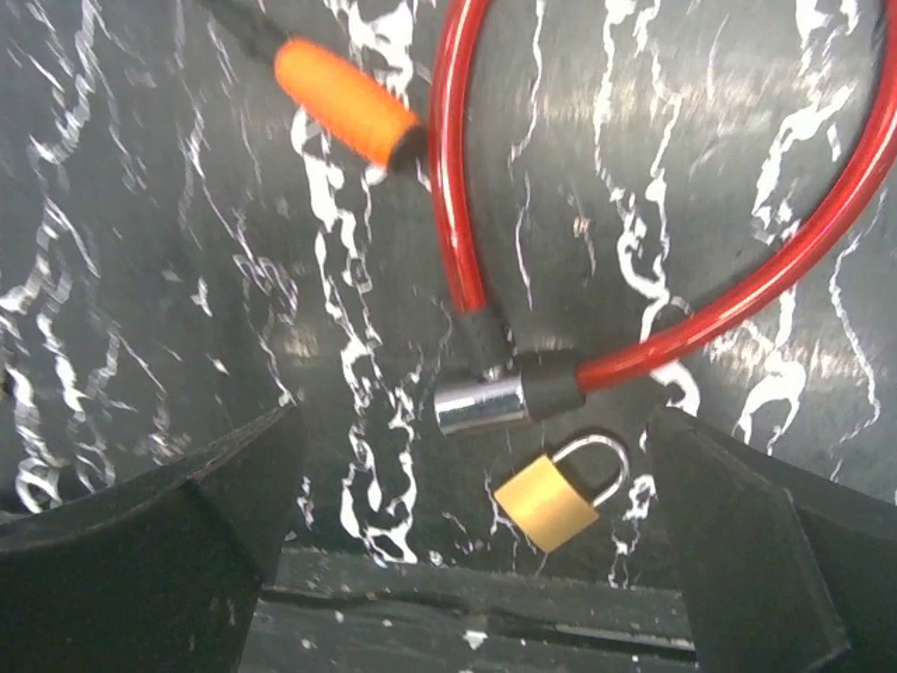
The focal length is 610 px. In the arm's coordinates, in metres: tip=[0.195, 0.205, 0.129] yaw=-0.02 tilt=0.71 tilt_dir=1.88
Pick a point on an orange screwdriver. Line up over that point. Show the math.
Orange screwdriver: at (341, 97)
Where the gripper would land: (536, 329)
Error right in the image ≈ -0.071 m
Error up in the image ≈ 0.092 m
Image right, in the arm's axes = (cos(yaw), sin(yaw)) = (cos(-0.02), sin(-0.02)) = (1.000, -0.020)
Image up, in the arm's axes = (-sin(yaw), cos(yaw)) = (0.020, 1.000)
Move = error right * image right + error up * image up = -0.071 * (1.000, -0.020) + 0.092 * (0.020, 1.000) = (-0.069, 0.093) m
New position = tip + move = (0.195, 0.205) + (-0.069, 0.093) = (0.126, 0.298) m
Distance to move = sqrt((-0.069)^2 + 0.093^2) = 0.116 m
Already lined up (within 0.02 m)? 0.116 >= 0.02, so no
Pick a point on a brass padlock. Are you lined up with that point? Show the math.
Brass padlock: at (551, 512)
Where the gripper would land: (536, 329)
Error right in the image ≈ 0.010 m
Error up in the image ≈ -0.079 m
Image right, in the arm's axes = (cos(yaw), sin(yaw)) = (cos(-0.02), sin(-0.02)) = (1.000, -0.020)
Image up, in the arm's axes = (-sin(yaw), cos(yaw)) = (0.020, 1.000)
Move = error right * image right + error up * image up = 0.010 * (1.000, -0.020) + (-0.079) * (0.020, 1.000) = (0.008, -0.079) m
New position = tip + move = (0.195, 0.205) + (0.008, -0.079) = (0.203, 0.126) m
Distance to move = sqrt(0.008^2 + (-0.079)^2) = 0.079 m
Lined up (within 0.02 m)? 0.079 >= 0.02, so no
